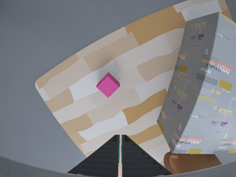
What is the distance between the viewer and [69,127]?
0.744 feet

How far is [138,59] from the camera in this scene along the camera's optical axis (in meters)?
0.196

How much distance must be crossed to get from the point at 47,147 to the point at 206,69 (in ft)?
0.983

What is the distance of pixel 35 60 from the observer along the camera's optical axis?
0.194 metres

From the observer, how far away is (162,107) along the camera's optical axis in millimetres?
215

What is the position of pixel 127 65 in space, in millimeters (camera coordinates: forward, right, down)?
(198, 14, -33)

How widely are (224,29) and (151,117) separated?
0.168m

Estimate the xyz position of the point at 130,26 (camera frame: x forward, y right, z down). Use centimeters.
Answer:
(18.2, 1.7, -8.7)

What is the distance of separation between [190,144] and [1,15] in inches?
14.26

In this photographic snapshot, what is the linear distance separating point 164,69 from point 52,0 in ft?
0.658

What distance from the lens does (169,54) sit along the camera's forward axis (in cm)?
19.4

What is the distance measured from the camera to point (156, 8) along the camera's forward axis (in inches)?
6.90

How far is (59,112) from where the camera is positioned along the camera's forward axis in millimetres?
218

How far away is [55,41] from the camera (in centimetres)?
18.7
